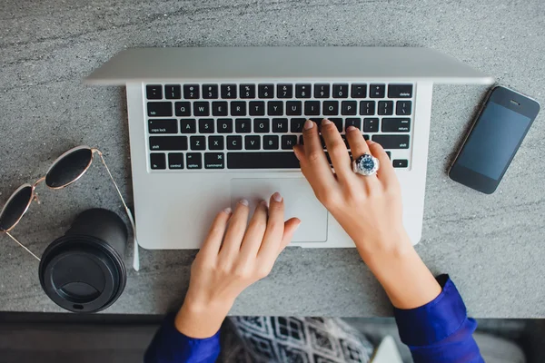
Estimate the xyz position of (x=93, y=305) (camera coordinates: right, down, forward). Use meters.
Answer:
(-0.25, 0.17, 0.63)

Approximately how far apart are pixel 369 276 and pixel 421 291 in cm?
9

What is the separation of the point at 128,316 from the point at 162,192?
1.09ft

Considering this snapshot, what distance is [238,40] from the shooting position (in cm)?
68

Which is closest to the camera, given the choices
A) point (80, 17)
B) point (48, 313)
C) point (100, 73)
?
point (100, 73)

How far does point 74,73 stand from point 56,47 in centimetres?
4

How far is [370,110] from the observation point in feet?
2.14

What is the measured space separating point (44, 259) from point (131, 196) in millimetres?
162

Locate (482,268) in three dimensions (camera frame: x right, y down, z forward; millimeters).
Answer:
(350, 144, 758)

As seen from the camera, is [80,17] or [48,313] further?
[48,313]

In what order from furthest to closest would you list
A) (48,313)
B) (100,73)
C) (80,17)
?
(48,313), (80,17), (100,73)

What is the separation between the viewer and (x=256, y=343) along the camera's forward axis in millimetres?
886

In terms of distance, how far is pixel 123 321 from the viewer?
34.7 inches

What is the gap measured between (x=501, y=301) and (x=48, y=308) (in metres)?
0.77

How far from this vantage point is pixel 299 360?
881 millimetres

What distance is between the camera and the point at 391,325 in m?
0.91

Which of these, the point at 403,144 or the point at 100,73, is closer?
the point at 100,73

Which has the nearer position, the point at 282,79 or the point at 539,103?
the point at 282,79

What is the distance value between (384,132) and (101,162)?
0.43m

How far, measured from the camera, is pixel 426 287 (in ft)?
2.28

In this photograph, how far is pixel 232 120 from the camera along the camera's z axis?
654 mm

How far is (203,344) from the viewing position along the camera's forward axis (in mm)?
699

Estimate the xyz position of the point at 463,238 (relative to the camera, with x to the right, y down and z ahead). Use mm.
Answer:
(313, 93, 746)
